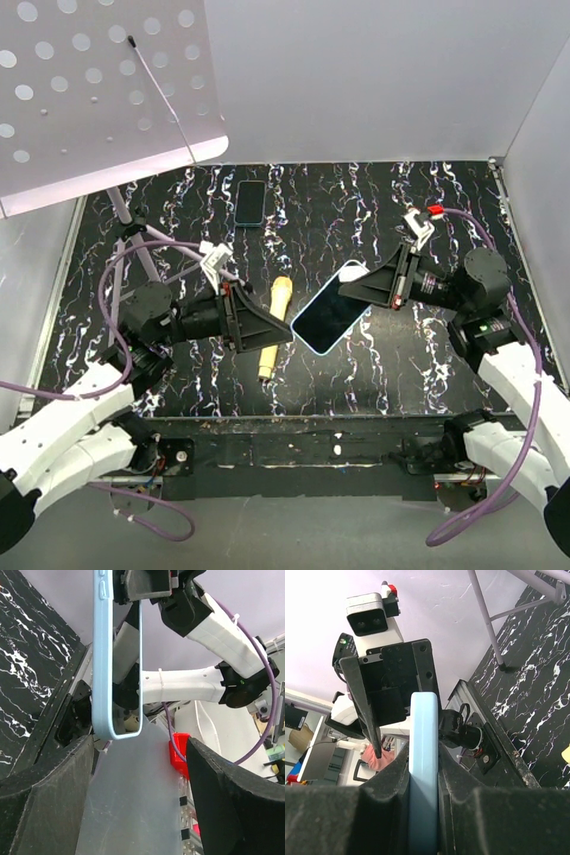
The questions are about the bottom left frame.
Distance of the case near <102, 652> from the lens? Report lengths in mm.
143 mm
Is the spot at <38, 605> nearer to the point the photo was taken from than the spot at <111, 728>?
nope
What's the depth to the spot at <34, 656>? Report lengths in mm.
523 mm
